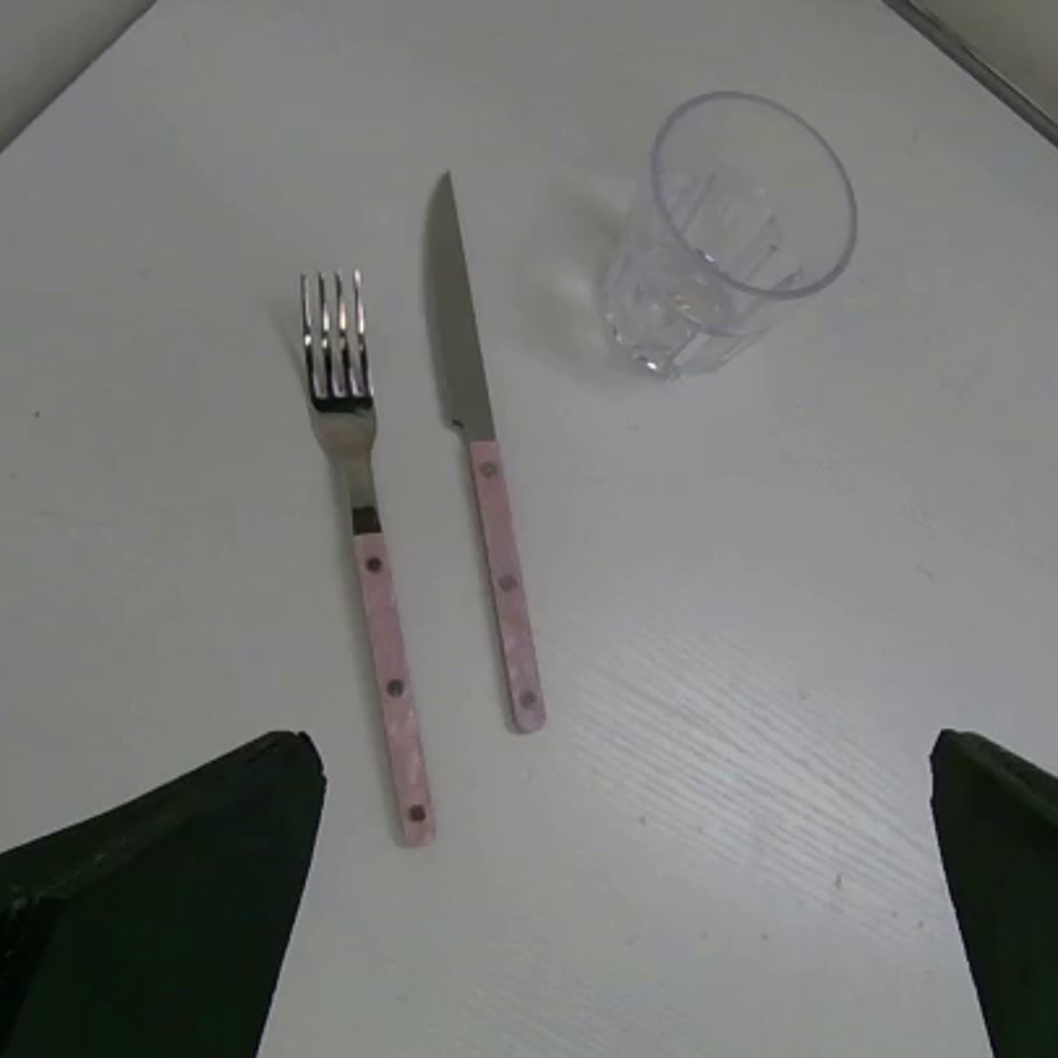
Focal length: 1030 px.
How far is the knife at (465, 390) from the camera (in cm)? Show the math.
Real size ~ 22.1 cm
Endpoints: (431, 203), (527, 730)
Size in the image = sqrt((527 - 431)**2 + (730 - 203)**2) = 536 px
Depth = focal length * real size / size in the image = 1030 * 22.1 / 536 = 42.5 cm
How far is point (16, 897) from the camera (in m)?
0.087
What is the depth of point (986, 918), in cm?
12.8
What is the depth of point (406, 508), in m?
0.391
